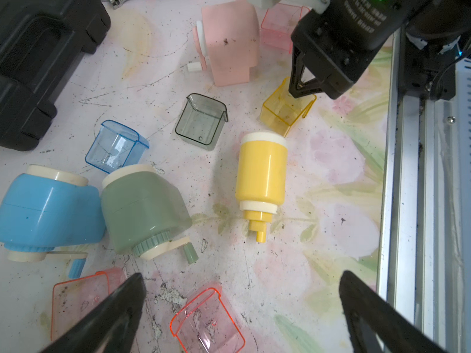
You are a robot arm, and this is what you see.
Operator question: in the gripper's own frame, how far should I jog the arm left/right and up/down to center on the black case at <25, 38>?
The in-plane displacement from the gripper axis to the black case at <25, 38> amounts to 11.0 inches to the left and 4.6 inches up.

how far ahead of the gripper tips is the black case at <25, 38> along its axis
Moving straight along its axis, the tool tip reaches the level of the black case at <25, 38> after 9.3 inches.

